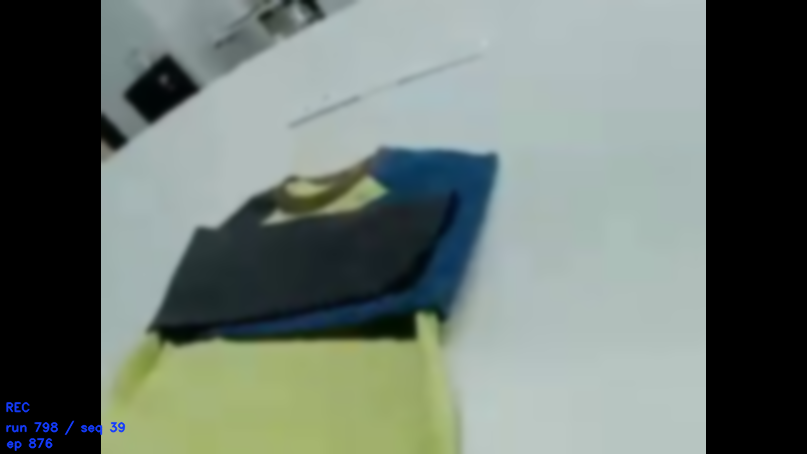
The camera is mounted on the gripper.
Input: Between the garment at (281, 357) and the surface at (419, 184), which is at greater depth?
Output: the surface at (419, 184)
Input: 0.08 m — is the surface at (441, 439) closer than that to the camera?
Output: no
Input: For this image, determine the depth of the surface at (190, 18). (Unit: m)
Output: 2.601 m
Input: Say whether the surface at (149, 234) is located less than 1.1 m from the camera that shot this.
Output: yes
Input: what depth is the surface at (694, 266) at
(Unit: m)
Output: 0.211 m
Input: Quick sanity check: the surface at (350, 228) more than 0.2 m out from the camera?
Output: yes
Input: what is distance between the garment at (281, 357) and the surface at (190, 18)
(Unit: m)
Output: 3.053 m
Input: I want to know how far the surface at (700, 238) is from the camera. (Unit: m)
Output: 0.220 m
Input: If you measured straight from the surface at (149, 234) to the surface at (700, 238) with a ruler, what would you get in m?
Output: 0.698 m
